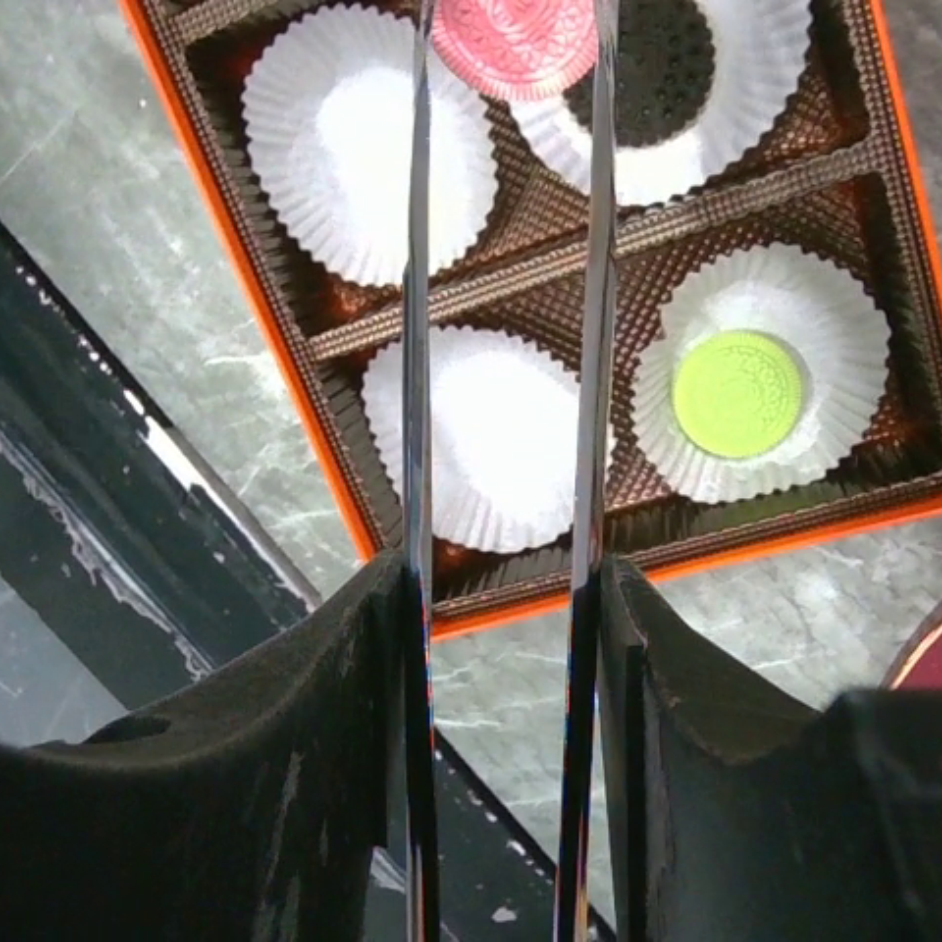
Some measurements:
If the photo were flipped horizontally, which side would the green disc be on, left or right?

left

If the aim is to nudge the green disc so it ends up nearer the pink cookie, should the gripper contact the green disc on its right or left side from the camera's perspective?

right

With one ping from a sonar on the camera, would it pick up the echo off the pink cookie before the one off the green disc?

yes

